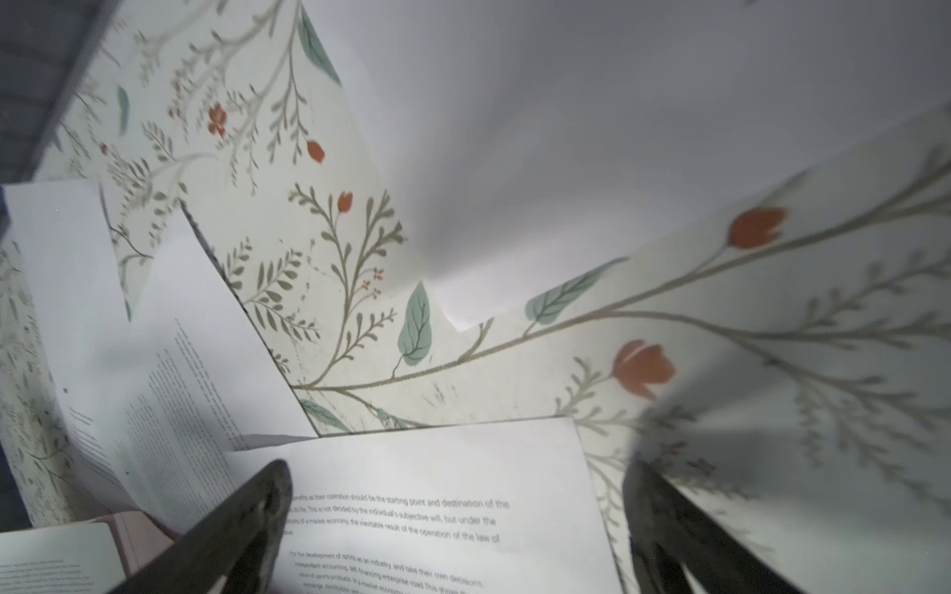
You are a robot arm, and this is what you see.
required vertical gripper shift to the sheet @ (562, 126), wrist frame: Up by 3.3 inches
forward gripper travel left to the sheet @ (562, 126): 1.5 inches
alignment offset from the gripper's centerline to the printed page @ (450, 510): Left by 0.1 inches; down by 1.9 inches
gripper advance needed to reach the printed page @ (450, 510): 0.9 inches
